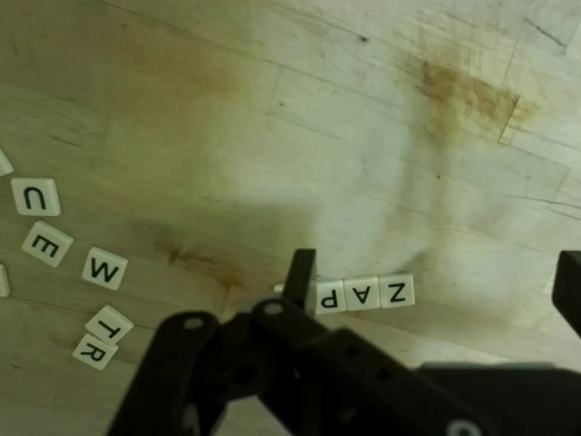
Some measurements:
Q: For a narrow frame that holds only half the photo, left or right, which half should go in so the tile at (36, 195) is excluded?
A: right
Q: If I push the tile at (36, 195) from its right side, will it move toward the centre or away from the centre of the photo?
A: away from the centre
